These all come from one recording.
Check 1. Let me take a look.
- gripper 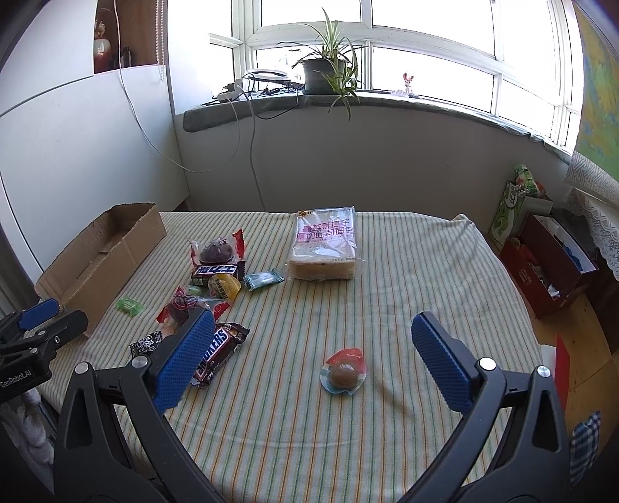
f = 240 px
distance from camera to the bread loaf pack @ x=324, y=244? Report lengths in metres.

I'd say 0.293 meters.

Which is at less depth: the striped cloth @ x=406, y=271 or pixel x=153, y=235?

It's the striped cloth @ x=406, y=271.

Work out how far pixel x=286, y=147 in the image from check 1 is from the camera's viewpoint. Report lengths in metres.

Roughly 0.671 meters from the viewpoint.

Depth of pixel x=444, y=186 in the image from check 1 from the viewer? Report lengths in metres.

Maybe 0.687 meters.

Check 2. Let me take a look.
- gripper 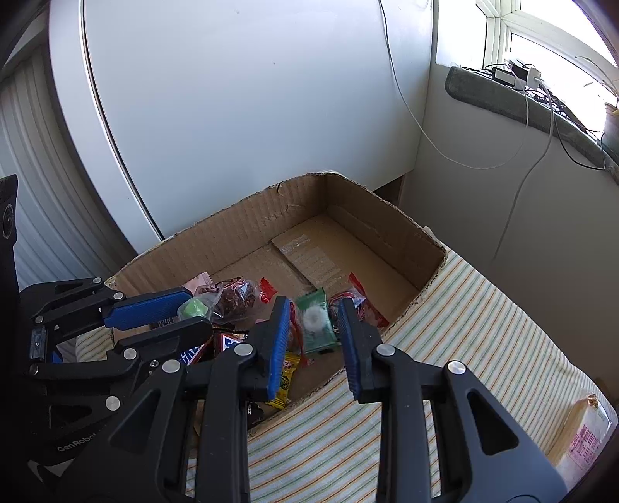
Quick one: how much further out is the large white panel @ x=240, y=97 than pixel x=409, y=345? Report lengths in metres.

It's 0.058 meters farther away.

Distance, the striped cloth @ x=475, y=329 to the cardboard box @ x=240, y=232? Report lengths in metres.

My estimate is 0.259 meters.

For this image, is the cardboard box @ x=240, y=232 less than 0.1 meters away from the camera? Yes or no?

No.

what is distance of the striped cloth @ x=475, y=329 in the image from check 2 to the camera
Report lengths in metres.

I'd say 0.182 meters.

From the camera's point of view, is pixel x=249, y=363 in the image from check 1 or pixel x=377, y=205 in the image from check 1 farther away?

Pixel x=377, y=205 in the image from check 1 is farther.

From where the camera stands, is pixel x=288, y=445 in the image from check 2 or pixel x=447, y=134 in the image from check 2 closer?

Pixel x=288, y=445 in the image from check 2 is nearer the lens.

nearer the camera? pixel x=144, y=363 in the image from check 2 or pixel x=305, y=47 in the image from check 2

It's pixel x=144, y=363 in the image from check 2.

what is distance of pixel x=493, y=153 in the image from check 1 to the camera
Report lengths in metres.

0.581 meters.

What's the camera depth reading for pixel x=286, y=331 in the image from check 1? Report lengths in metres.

Approximately 0.236 meters.

